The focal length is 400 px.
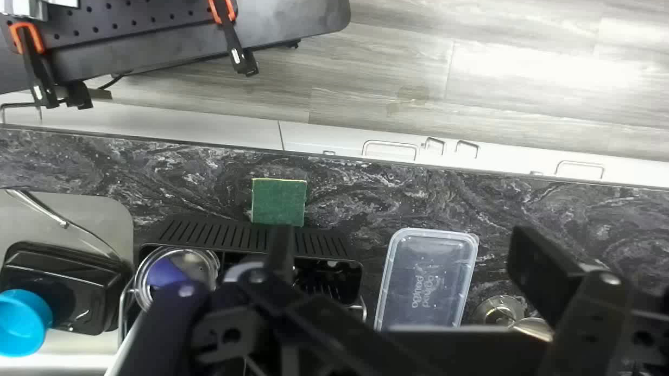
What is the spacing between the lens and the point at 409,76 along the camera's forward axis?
1.482 m

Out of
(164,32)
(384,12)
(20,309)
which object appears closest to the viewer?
(164,32)

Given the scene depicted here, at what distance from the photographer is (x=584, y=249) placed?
73.9 centimetres

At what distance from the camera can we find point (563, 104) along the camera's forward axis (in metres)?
1.599

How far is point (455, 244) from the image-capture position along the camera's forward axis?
0.685 metres

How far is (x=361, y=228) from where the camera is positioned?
2.124 ft

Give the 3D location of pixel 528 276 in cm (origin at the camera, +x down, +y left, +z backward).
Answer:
(3.2, -7.1, -14.7)

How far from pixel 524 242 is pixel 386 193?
490 mm

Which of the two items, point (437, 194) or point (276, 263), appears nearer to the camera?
point (276, 263)

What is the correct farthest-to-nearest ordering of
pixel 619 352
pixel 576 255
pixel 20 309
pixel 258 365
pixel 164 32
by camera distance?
pixel 576 255
pixel 20 309
pixel 164 32
pixel 258 365
pixel 619 352

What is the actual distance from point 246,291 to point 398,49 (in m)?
1.463

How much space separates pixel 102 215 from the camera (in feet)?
1.932

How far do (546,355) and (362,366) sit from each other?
36 millimetres

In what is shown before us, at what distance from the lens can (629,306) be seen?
100mm

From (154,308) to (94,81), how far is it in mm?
599

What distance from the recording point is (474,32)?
4.842ft

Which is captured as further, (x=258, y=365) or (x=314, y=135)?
(x=314, y=135)

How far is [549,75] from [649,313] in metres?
1.699

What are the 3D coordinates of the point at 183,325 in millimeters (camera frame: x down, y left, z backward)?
(32, 36, -93)

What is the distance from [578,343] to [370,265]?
23.39 inches

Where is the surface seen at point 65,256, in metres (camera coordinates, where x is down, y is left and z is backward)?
(0.105, 0.411, -0.605)

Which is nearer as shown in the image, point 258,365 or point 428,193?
point 258,365

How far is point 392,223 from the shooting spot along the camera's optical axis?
2.150 ft
